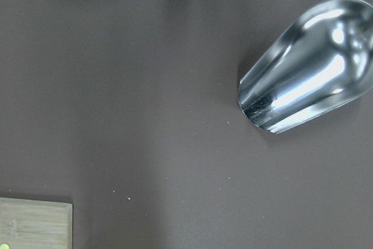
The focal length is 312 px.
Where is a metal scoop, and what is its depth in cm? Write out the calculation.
Location: (317, 64)
Endpoints: (291, 26), (358, 97)
Span in pixels = √((358 - 291)² + (97 - 26)²) = 98 px
Actual span ≈ 9.8 cm
Depth = focal length × actual span / span in pixels = 312 × 9.8 / 98 = 31.2 cm
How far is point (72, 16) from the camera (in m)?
0.34
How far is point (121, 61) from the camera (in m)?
0.34
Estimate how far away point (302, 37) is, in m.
0.31
